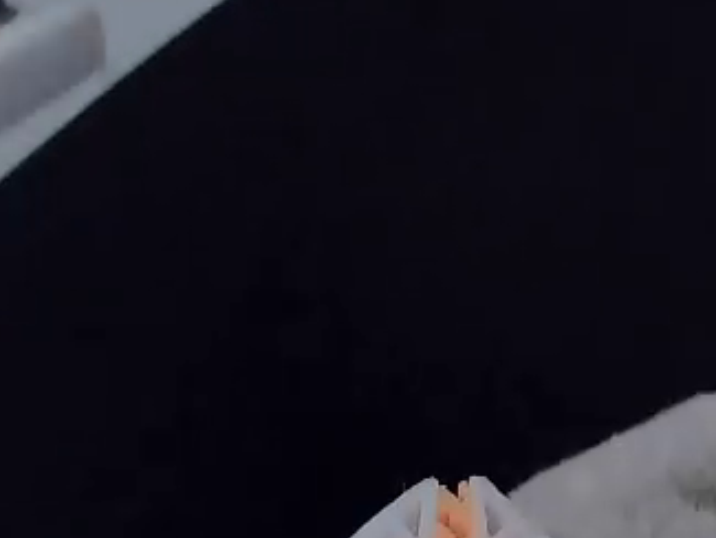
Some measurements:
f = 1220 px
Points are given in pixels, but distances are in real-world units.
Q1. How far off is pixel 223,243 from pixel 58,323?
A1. 2.4in.

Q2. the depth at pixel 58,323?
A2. 15.0in.

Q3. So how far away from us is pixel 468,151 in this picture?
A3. 14.0in.

